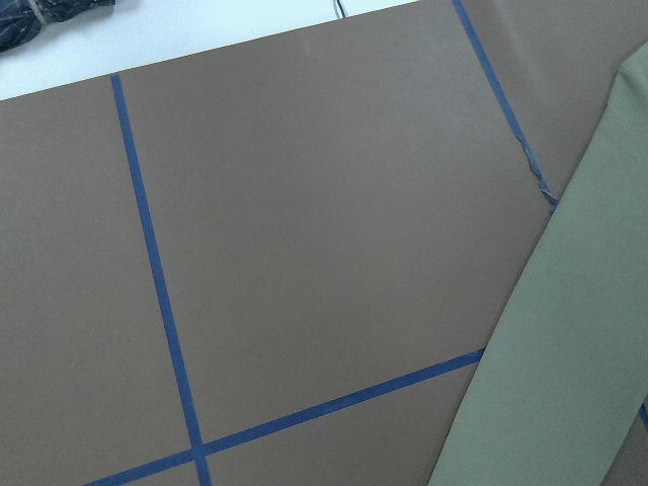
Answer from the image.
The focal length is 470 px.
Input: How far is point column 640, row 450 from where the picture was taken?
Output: 0.429 meters
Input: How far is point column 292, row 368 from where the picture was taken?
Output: 0.436 meters
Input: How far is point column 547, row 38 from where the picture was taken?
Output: 0.549 meters
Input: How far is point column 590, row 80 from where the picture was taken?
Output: 0.536 meters
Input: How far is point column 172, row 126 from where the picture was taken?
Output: 0.498 meters
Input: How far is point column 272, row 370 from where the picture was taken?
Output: 0.435 meters
